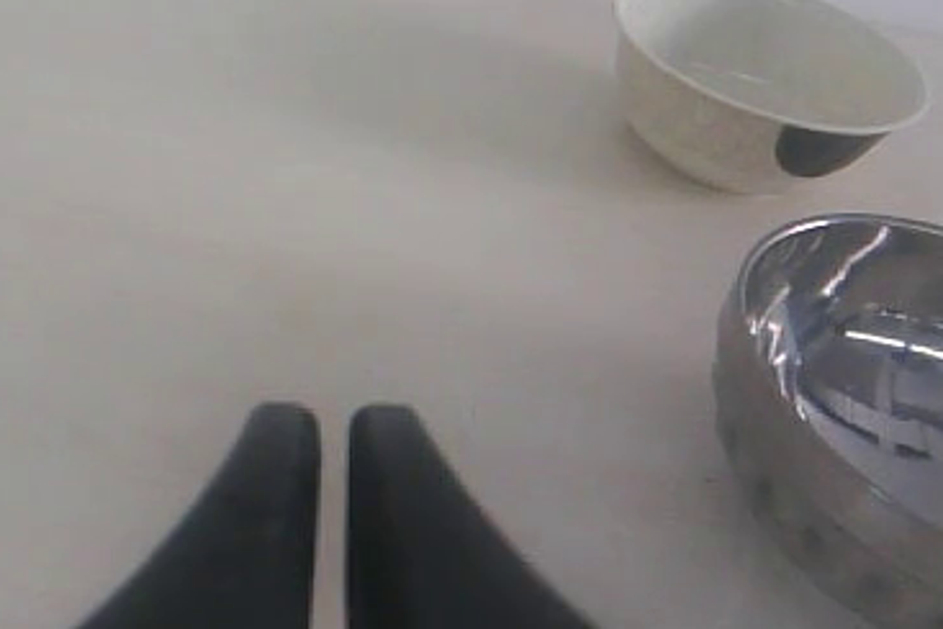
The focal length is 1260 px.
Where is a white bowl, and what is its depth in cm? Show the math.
Position in the image: (713, 103)
Edge pixels: (620, 83), (923, 83)
Span in the image = 923 − 620 = 303 px
Real span ≈ 11.5 cm
Depth = focal length × real span ÷ span in the image = 1260 × 11.5 ÷ 303 = 47.8 cm
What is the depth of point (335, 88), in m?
0.51
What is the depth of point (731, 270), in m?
0.45
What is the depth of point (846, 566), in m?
0.31
